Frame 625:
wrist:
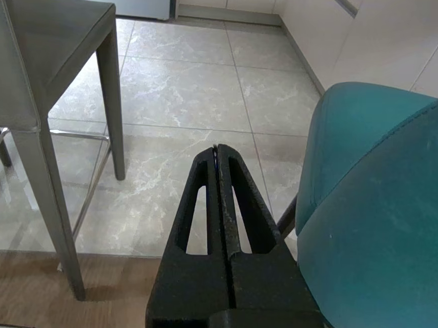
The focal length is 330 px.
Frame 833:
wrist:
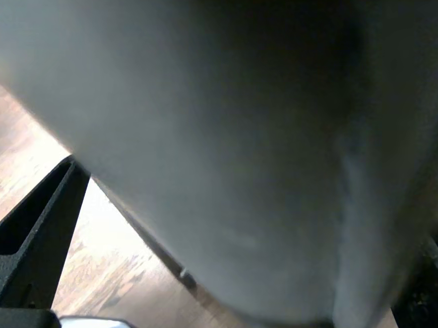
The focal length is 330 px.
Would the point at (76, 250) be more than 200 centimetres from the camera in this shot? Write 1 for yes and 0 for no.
0

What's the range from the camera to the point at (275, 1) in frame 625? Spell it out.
two hundred sixteen centimetres

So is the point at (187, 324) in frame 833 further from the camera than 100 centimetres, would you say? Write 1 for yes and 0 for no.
0

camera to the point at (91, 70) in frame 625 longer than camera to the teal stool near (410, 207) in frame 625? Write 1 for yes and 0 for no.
1

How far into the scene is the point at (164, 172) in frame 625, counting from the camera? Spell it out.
one hundred twelve centimetres

